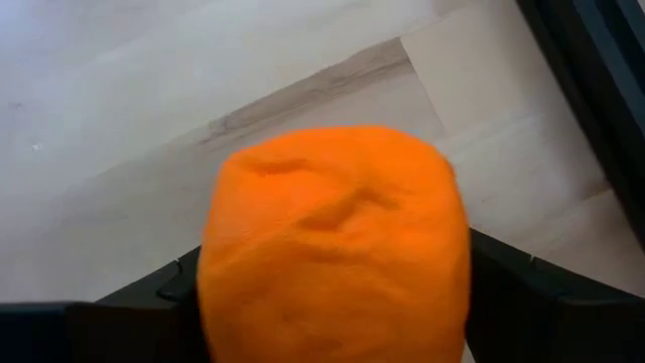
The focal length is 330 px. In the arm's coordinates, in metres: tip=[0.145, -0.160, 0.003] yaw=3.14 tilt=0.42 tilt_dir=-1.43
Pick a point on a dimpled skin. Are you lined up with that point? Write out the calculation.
Dimpled skin: at (338, 242)
Where the gripper would land: (352, 235)
Offset right in the picture ~ -0.004 m
Offset up in the picture ~ 0.004 m
Picture right, in the arm's axes = (cos(yaw), sin(yaw)) = (cos(3.14), sin(3.14)) = (-1.000, 0.002)
Picture up, in the arm's axes = (-sin(yaw), cos(yaw)) = (-0.002, -1.000)
Move = offset right * picture right + offset up * picture up = -0.004 * (-1.000, 0.002) + 0.004 * (-0.002, -1.000) = (0.004, -0.004) m
New position = tip + move = (0.145, -0.160) + (0.004, -0.004) = (0.149, -0.164) m
Length of the move = sqrt(0.004**2 + (-0.004)**2) = 0.006 m
Lined up (within 0.02 m)? 0.006 < 0.02, so yes
